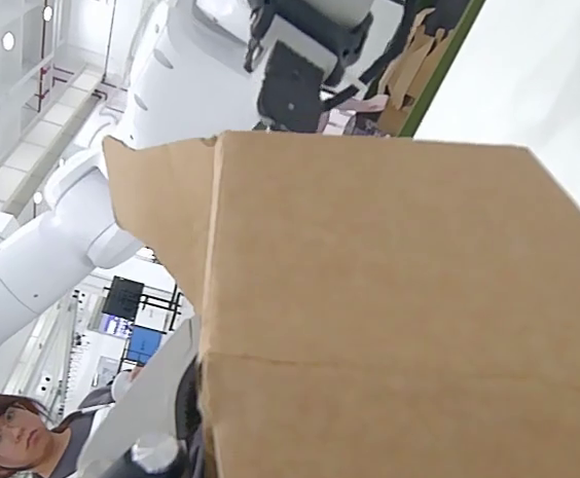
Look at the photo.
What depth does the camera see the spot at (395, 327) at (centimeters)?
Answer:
7.3
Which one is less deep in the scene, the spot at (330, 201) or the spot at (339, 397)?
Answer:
spot at (339, 397)
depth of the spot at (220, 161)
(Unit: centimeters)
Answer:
10.9
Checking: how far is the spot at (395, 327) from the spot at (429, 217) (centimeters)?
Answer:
3.3
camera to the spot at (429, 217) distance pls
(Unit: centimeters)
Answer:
10.0
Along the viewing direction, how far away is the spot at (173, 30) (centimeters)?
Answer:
33.5
